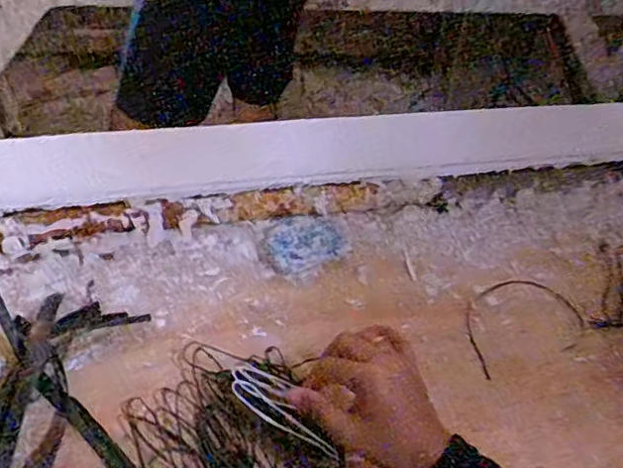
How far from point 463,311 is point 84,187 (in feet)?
1.365

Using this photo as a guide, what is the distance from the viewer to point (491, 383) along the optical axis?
557 millimetres

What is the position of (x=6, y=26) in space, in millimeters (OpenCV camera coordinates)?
(-664, -451, 1289)

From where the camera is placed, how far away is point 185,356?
21.16 inches

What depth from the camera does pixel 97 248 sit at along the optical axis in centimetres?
62.8

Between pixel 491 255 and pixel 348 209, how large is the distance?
174 mm

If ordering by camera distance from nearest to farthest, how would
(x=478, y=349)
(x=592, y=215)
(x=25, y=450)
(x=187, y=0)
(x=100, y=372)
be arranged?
(x=25, y=450) < (x=100, y=372) < (x=478, y=349) < (x=592, y=215) < (x=187, y=0)

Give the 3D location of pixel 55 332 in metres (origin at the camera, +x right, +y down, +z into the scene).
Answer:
(-0.230, 0.089, 0.533)

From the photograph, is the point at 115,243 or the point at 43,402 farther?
the point at 115,243

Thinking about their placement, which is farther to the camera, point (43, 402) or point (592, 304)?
point (592, 304)

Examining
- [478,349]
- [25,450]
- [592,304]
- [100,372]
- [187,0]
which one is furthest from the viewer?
[187,0]

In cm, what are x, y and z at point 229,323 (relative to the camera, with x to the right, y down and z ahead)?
(-8.0, 8.7, 57.6)

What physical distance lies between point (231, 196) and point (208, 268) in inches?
3.32

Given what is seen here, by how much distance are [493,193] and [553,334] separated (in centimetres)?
21.6

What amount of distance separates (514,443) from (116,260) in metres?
0.423

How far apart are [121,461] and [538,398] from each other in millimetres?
368

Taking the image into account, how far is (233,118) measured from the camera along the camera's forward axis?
1.389 m

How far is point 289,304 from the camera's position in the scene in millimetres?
601

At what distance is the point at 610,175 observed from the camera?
80.6cm

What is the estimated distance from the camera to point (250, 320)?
581mm

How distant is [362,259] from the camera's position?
0.652m

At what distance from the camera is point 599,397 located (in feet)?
1.829

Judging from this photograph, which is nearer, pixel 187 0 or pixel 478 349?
pixel 478 349
